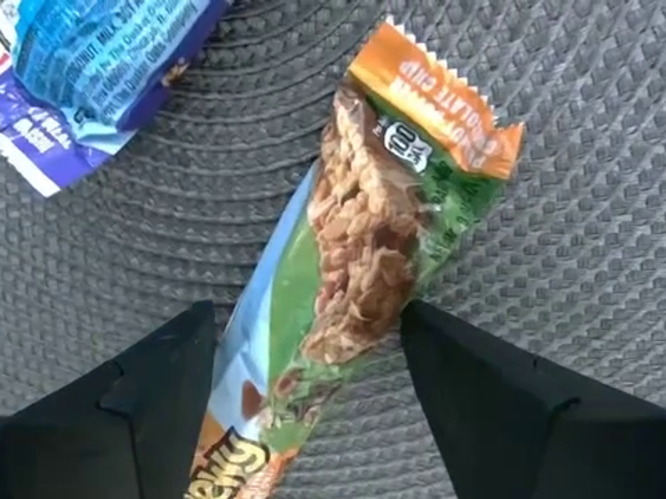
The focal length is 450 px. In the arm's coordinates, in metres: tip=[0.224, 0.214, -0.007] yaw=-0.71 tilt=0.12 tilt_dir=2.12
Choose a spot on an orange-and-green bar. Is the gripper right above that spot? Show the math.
Orange-and-green bar: at (357, 257)
Where the gripper would land: (322, 327)
Gap right in the image ≈ 0.006 m
Gap up in the image ≈ 0.022 m
Image right, in the arm's axes = (cos(yaw), sin(yaw)) = (cos(-0.71), sin(-0.71)) = (0.758, -0.652)
Image up, in the arm's axes = (-sin(yaw), cos(yaw)) = (0.652, 0.758)
Move = gap right × image right + gap up × image up = 0.006 × (0.758, -0.652) + 0.022 × (0.652, 0.758) = (0.019, 0.013) m
Target = tip + move = (0.224, 0.214) + (0.019, 0.013) = (0.243, 0.227) m
Distance to move = √(0.019² + 0.013²) = 0.023 m
Lined up (within 0.02 m)? 0.023 ≥ 0.02, so no
